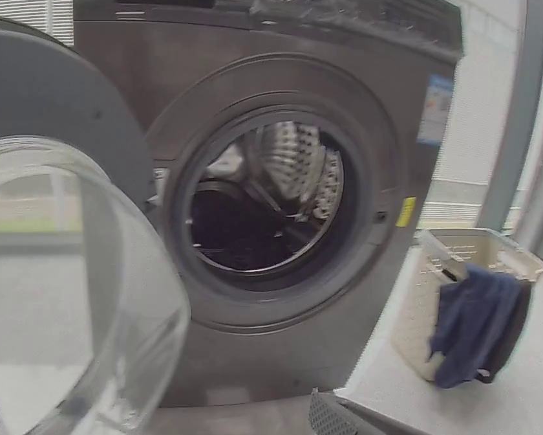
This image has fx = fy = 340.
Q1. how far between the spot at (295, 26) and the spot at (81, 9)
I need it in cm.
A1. 26.2 cm

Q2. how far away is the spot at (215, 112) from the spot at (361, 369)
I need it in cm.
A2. 80.7 cm

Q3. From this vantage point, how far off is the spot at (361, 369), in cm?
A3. 91.6 cm

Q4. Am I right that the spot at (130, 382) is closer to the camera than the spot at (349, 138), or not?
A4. yes

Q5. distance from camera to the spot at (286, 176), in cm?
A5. 85.3 cm

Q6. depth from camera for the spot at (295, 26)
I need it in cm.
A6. 41.2 cm

